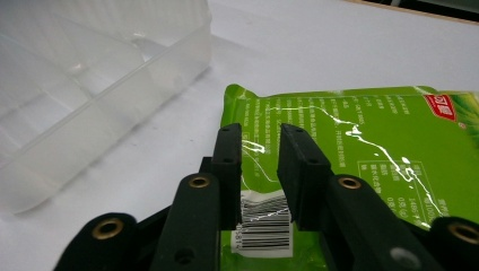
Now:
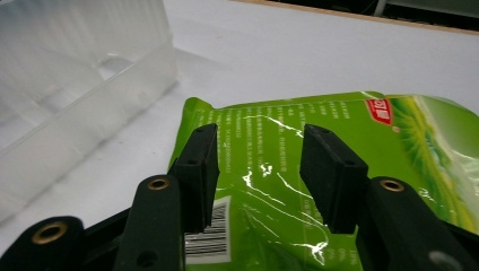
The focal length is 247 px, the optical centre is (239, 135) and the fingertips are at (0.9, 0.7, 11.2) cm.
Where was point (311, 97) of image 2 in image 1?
[363, 90]
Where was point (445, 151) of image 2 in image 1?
out of view
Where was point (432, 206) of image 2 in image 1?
out of view
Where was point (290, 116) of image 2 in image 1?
[346, 109]
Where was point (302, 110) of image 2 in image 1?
[357, 102]
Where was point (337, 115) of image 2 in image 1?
[395, 110]
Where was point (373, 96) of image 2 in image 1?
[427, 92]
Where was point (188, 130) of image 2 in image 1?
[230, 118]
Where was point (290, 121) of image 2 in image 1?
[346, 114]
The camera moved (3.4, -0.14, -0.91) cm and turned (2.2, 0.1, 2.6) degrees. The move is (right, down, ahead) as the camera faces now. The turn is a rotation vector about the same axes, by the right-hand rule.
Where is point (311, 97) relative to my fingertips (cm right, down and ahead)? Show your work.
Same point in image 1: (363, 90)
Lens distortion: small
With the camera's turn undone = (363, 90) rotated by (-2.2, -0.1, -2.6) degrees = (360, 94)
Disparity in x = 360 - 311 = 49 px
Pixels from centre = 360 - 239 = 121 px
Depth = (focal length * move right - pixels from centre * move ahead) / disparity = (247 * 3.4 - 121 * (-0.91)) / 49 = (839.8 - (-110.11)) / 49 = 949.91 / 49 = 19.4 cm
Right of the camera = (x - centre x) * depth / focal length = (311 - 239) * 19.4 / 247 = 5.7 cm
Down from the camera = (y - centre y) * depth / focal length = (97 - 135) * 19.4 / 247 = -3.0 cm
Offset = (right, down, depth) - fingertips = (5.7, -3.0, 19.4) - (0.9, 0.7, 11.2) = (4.8, -3.7, 8.2) cm
Would the fingertips close on that exact spot? no
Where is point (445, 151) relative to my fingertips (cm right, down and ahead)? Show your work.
Same point in image 1: out of view, so can't triangulate
Depth ~ 15.7 cm
Right of the camera ~ 13.3 cm
Down from the camera ~ 1.1 cm
Offset = (right, down, depth) - fingertips = (13.3, 1.1, 15.7) - (0.9, 0.7, 11.2) = (12.4, 0.4, 4.5) cm
Would the fingertips close on that exact spot? no
